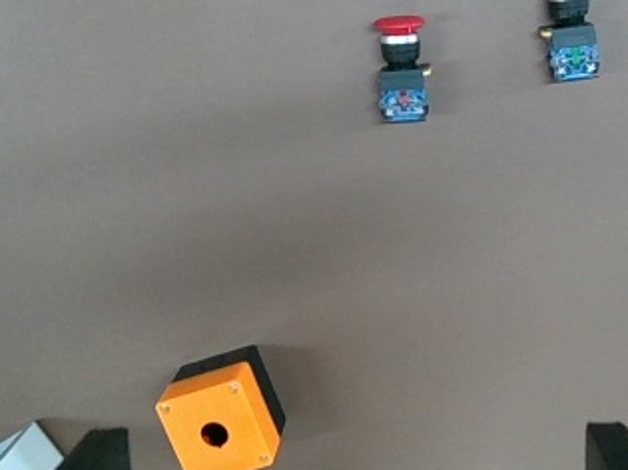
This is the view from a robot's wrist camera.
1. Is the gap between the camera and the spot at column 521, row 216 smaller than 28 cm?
no
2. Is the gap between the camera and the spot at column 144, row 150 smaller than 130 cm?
yes
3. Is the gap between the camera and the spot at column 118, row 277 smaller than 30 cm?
no
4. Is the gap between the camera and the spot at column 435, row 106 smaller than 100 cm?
yes
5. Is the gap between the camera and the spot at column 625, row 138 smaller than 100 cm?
yes
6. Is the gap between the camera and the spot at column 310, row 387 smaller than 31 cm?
no
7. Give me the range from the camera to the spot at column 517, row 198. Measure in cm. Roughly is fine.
60
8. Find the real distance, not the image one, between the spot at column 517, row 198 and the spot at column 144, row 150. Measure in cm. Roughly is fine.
30
